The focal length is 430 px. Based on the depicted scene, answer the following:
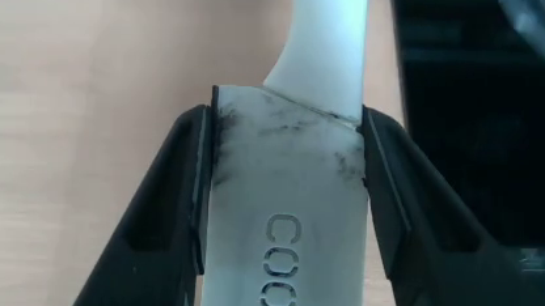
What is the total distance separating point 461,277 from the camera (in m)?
0.08

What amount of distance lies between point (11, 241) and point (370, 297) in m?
0.21

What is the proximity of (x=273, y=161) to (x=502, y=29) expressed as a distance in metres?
0.26

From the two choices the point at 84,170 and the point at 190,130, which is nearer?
the point at 190,130

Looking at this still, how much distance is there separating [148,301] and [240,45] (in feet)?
0.84

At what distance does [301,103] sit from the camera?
0.13 m

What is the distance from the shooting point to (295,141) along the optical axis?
12.6cm

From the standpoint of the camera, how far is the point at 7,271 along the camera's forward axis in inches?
9.44

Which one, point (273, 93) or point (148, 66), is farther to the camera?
point (148, 66)

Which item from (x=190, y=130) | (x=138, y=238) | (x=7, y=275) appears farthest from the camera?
(x=7, y=275)

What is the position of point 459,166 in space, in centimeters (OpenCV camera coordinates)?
(11.4, 0.8, 26.8)

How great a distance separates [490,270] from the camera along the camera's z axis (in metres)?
0.08

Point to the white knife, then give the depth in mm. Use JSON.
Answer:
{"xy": [290, 232], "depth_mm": 120}

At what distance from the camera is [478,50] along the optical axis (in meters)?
0.30

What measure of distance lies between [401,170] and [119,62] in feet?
0.81

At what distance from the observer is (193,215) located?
0.10 m

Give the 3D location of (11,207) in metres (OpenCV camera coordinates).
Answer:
(-0.159, 0.033, 0.255)

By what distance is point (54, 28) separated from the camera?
311mm
